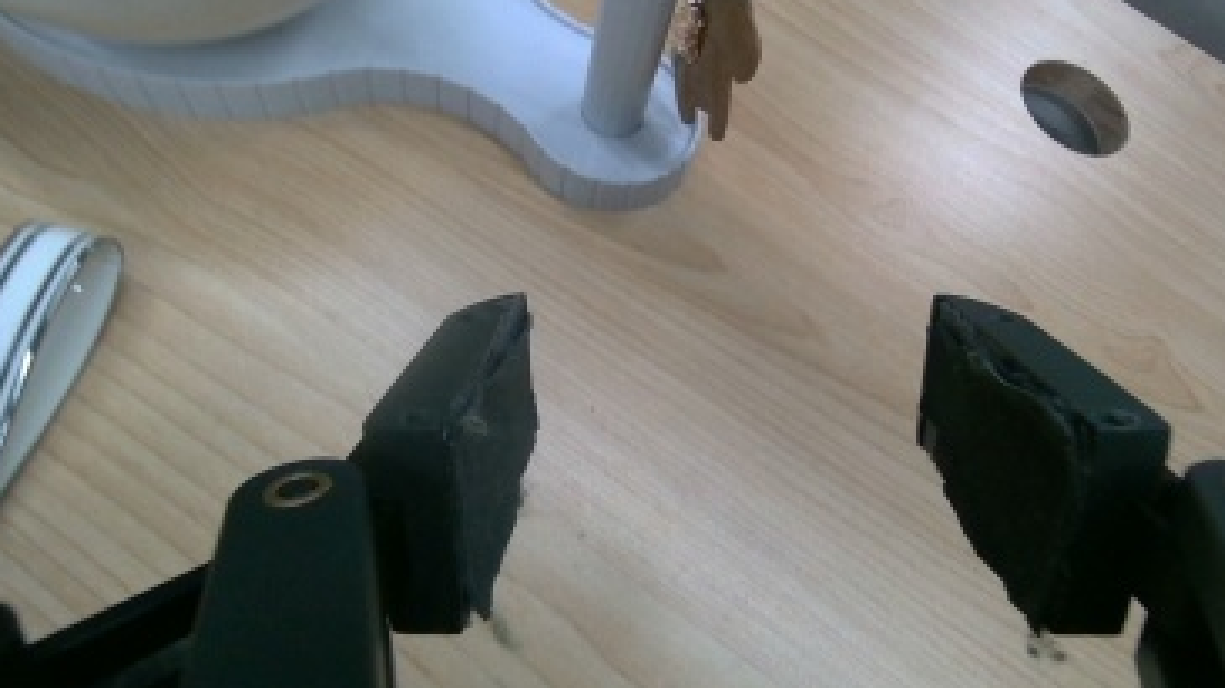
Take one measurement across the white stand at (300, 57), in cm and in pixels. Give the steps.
Real size ≈ 18.1 cm
Edge pixels: (25, 57), (659, 57)
Size in the image = 659 - 25 = 634 px
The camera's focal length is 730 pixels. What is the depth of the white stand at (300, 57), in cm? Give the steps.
Depth = focal length * real size / size in the image = 730 * 18.1 / 634 = 20.8 cm
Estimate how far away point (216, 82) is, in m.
0.202
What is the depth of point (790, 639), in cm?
18.7
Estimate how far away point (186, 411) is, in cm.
17.9
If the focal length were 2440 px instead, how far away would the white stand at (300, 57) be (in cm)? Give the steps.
Depth = focal length * real size / size in the image = 2440 * 18.1 / 634 = 69.7 cm
